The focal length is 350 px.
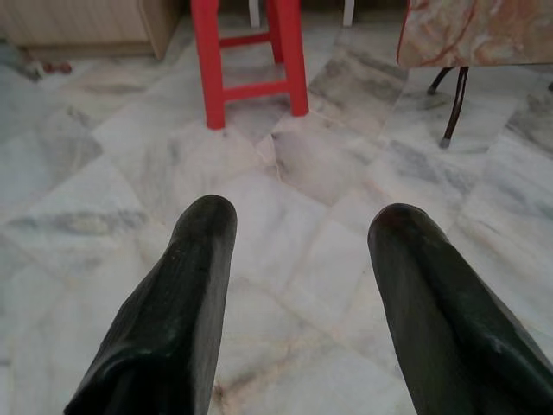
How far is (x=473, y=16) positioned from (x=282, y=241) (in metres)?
0.68

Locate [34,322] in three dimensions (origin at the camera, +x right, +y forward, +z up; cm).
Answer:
(-55.5, 79.5, -25.9)

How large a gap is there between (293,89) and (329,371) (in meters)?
0.79

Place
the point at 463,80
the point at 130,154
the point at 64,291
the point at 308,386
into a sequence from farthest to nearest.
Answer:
1. the point at 130,154
2. the point at 463,80
3. the point at 64,291
4. the point at 308,386

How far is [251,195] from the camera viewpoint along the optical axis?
972 millimetres

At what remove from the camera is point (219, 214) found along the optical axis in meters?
0.10

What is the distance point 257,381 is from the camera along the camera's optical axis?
700 mm

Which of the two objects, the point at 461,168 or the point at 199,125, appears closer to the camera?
the point at 461,168

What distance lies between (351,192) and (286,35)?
0.46 metres

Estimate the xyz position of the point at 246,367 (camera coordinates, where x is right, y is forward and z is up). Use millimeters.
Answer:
(-66, 718, -324)

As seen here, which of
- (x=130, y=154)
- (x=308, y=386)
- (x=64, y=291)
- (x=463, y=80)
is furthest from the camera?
(x=130, y=154)

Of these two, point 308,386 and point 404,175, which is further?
point 404,175

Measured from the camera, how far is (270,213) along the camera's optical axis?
93.6cm

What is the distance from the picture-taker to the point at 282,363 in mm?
719

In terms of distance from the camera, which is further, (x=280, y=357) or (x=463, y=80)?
(x=463, y=80)

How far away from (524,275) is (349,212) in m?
0.43

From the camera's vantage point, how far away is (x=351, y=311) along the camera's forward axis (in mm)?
776

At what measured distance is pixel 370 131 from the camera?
3.631ft

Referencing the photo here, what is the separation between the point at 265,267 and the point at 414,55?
2.097 feet

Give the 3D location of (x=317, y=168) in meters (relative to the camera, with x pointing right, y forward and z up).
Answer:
(0.112, 1.024, 0.115)

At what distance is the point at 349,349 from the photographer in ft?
2.39

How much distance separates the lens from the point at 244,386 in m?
0.70

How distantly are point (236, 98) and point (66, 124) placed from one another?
60.7 centimetres
